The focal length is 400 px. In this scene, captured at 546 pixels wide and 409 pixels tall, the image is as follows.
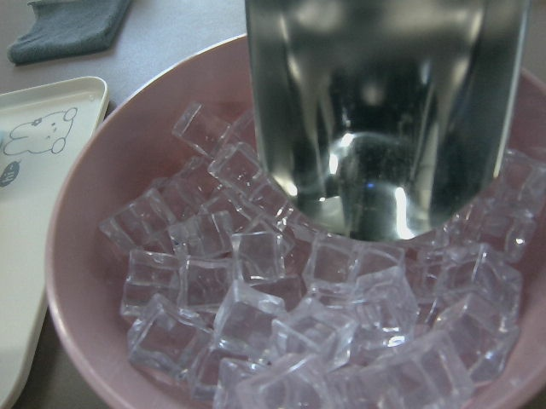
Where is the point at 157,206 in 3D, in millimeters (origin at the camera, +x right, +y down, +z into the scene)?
(-61, 0, 208)

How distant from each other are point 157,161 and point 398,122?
0.138 m

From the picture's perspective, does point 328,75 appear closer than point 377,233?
Yes

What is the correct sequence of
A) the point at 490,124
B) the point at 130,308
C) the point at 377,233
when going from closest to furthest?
the point at 490,124 < the point at 377,233 < the point at 130,308

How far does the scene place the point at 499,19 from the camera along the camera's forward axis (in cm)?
10.8

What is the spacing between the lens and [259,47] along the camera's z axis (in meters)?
0.128

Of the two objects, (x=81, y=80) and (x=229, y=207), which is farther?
(x=81, y=80)

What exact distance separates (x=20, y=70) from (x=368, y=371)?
0.500m

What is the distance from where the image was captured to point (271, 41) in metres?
0.125

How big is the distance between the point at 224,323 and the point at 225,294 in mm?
19

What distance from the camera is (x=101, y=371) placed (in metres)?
0.139

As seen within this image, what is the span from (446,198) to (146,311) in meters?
0.132

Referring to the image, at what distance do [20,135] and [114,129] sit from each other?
0.227 metres

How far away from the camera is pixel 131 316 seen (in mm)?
184

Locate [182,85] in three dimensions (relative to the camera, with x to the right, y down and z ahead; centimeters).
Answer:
(-5.0, -6.6, 21.6)

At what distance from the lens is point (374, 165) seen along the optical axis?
13.5cm

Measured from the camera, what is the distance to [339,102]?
127 mm

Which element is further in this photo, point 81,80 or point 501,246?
point 81,80

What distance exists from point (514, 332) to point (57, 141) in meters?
0.363

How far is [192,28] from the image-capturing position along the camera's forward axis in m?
0.427

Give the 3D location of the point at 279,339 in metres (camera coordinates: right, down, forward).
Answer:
(0.002, 0.045, 0.135)

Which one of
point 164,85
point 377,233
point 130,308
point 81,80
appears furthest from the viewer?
point 81,80

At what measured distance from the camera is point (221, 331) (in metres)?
0.149
